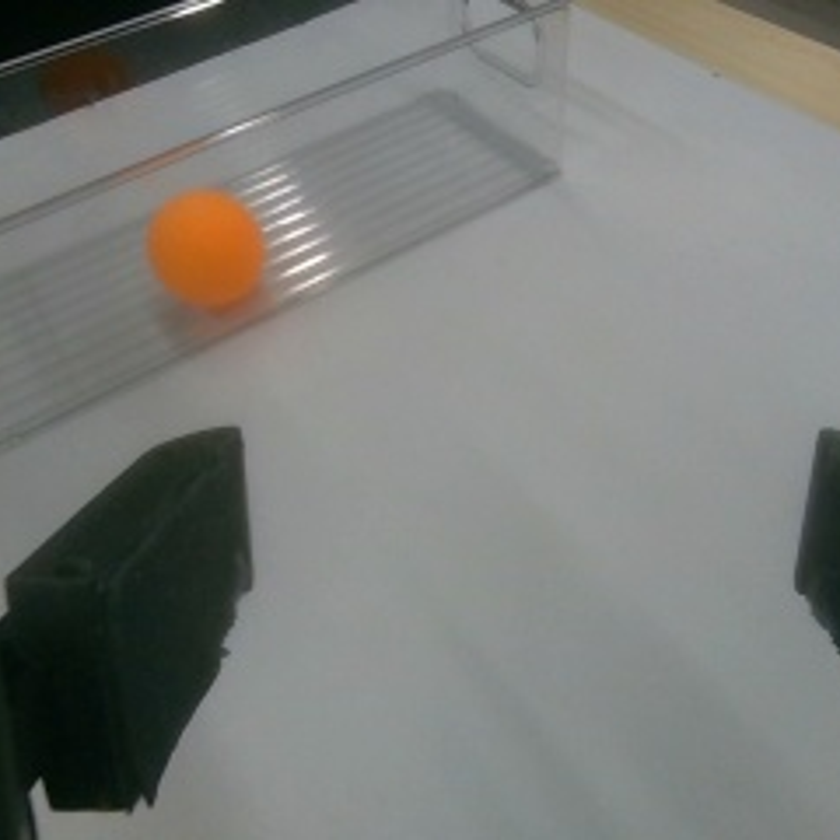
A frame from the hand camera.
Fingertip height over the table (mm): 101
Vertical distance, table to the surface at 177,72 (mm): 52
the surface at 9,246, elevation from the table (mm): 67
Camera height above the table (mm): 194
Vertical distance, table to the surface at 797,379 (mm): 0
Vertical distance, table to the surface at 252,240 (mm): 33
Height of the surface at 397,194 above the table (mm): 25
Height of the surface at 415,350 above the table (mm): 0
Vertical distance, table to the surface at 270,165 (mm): 57
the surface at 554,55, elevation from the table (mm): 55
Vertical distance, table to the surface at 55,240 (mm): 62
